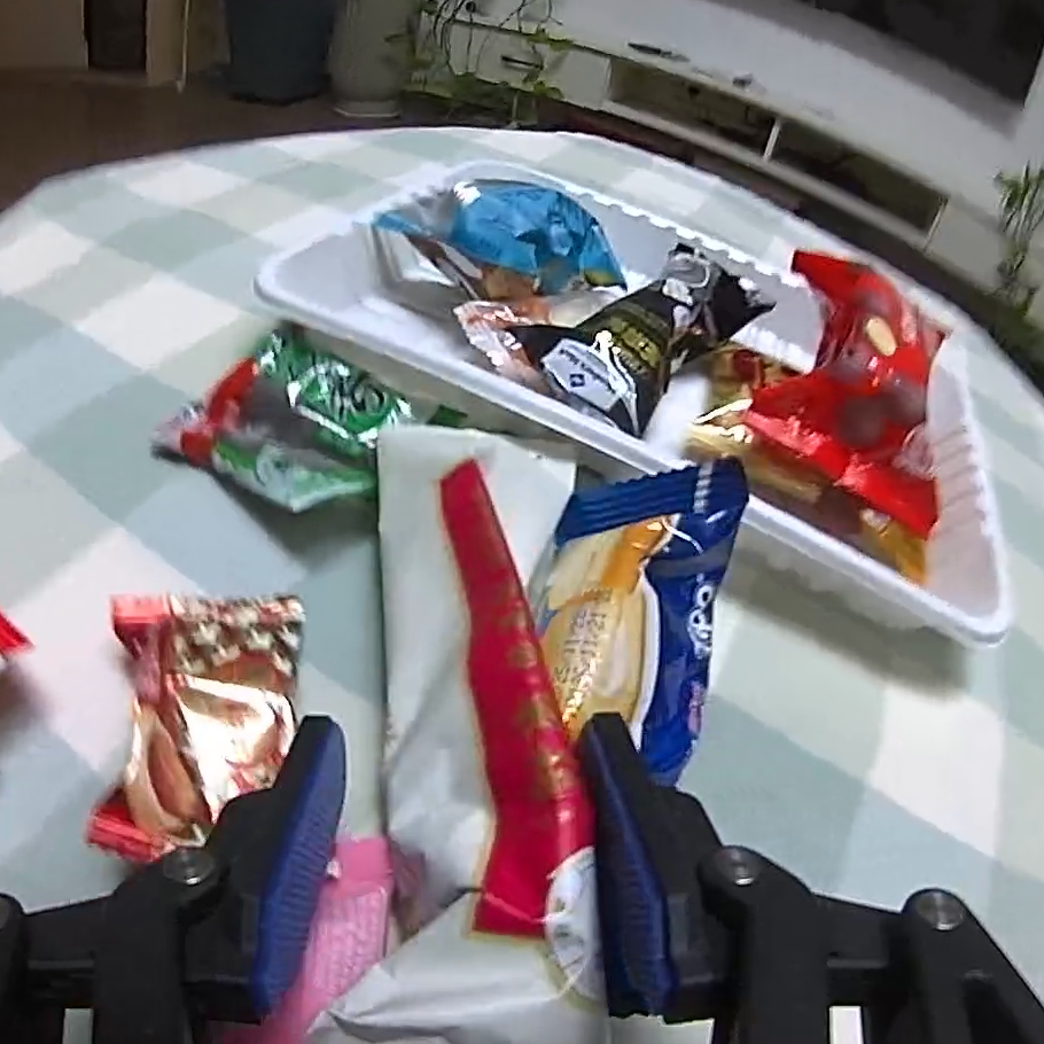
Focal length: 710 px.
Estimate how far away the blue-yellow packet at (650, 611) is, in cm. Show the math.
Physical size ≈ 3.7 cm
Edge pixels: (542, 588), (711, 624)
Size in the image = √((711 - 542)² + (624 - 588)²) = 173 px
Depth = focal length · physical size / size in the image = 710 · 3.7 / 173 = 15.2 cm
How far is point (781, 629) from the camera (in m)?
0.19
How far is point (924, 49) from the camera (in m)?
1.24
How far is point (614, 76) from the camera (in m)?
1.59
